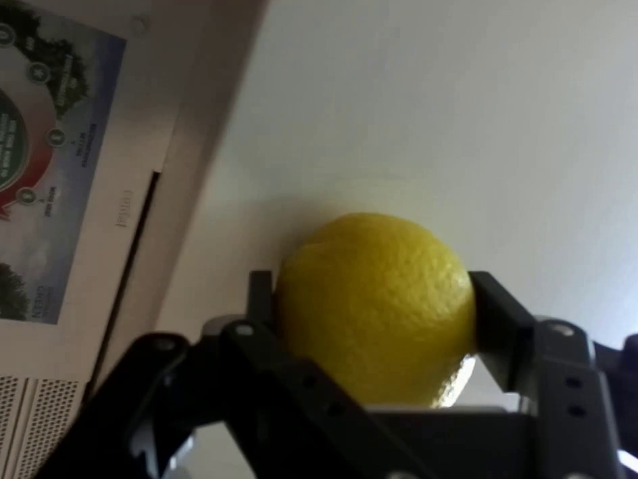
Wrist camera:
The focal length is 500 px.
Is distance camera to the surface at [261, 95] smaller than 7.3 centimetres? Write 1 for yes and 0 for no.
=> 0
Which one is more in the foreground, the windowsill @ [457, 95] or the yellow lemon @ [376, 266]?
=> yellow lemon
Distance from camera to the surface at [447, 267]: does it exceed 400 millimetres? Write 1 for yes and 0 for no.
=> 0
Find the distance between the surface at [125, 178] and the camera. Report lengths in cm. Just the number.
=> 31.5
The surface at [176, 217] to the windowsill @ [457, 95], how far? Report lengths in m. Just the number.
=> 0.109
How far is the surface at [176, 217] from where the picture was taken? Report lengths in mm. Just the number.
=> 178
